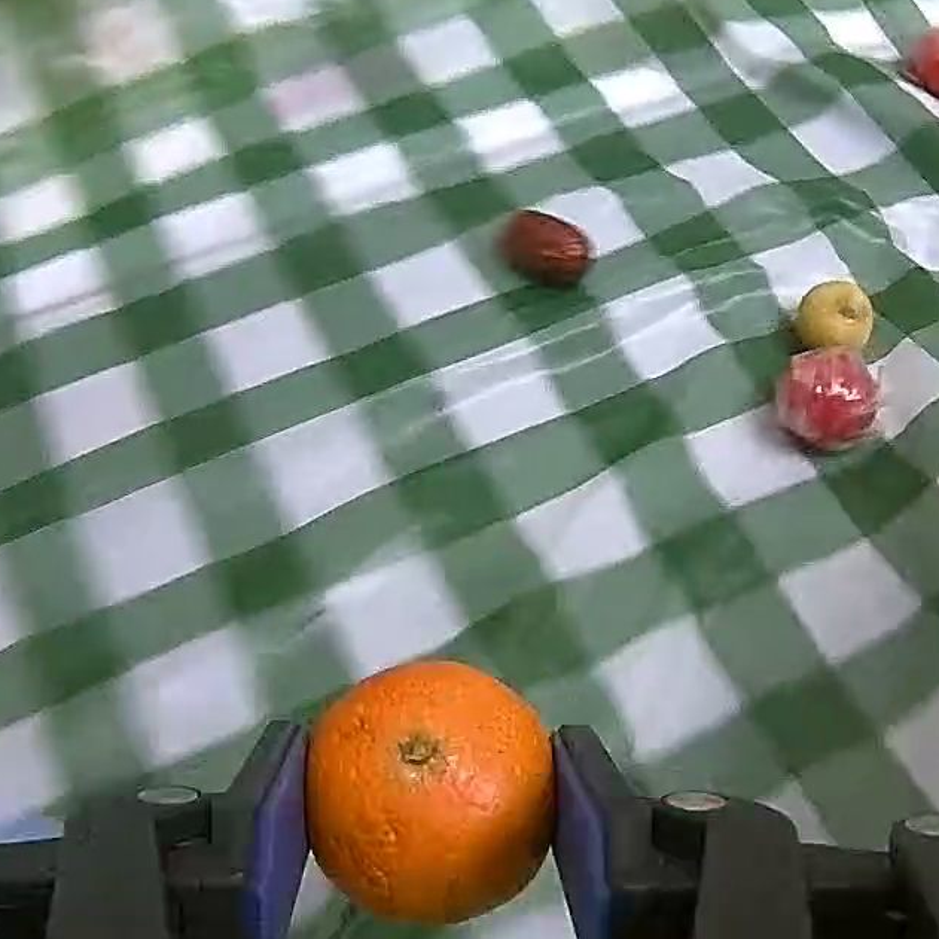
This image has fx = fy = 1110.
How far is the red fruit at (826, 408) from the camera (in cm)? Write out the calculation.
Actual size ≈ 3.2 cm
Endpoints: (826, 348), (826, 450)
Apparent size = 450 - 348 = 102 px
Distance from the camera = focal length · actual size / apparent size = 1110 · 3.2 / 102 = 34.8 cm
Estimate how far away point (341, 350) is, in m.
0.372
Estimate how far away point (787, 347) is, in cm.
36.1
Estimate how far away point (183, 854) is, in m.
0.101
